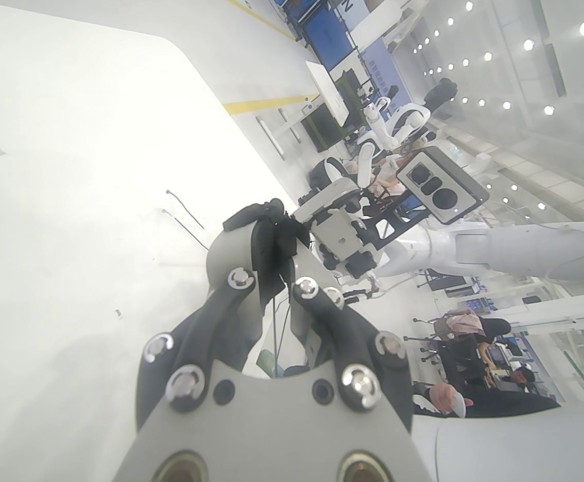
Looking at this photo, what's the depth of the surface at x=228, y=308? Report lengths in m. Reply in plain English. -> The photo places the surface at x=228, y=308 at a depth of 0.08 meters.
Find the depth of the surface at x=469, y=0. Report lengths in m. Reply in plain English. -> The surface at x=469, y=0 lies at roughly 4.63 meters from the camera.
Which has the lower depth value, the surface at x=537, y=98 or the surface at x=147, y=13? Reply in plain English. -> Measured from the camera, the closer of the surface at x=537, y=98 and the surface at x=147, y=13 is the surface at x=147, y=13.
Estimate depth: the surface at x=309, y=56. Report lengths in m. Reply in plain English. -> Along the camera's viewing axis, the surface at x=309, y=56 is 5.10 meters out.
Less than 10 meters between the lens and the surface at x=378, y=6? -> Yes.
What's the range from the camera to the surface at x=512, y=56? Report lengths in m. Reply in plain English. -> From the lens, the surface at x=512, y=56 is about 4.51 meters away.
